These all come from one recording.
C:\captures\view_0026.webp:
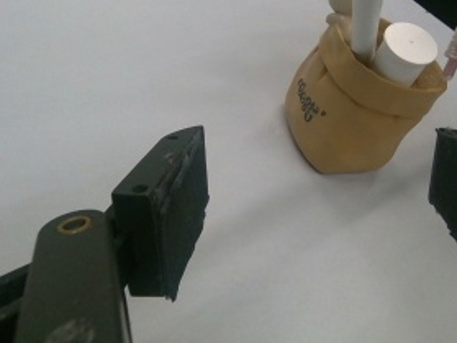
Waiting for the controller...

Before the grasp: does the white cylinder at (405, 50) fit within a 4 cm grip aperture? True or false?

True.

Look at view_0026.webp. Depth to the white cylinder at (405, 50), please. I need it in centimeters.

Roughly 16.5 cm from the viewpoint.

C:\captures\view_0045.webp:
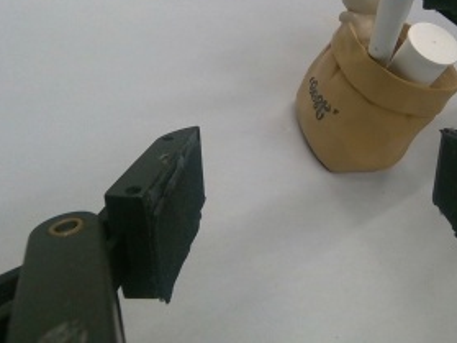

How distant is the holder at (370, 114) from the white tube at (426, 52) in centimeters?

The distance is about 4.2 cm.

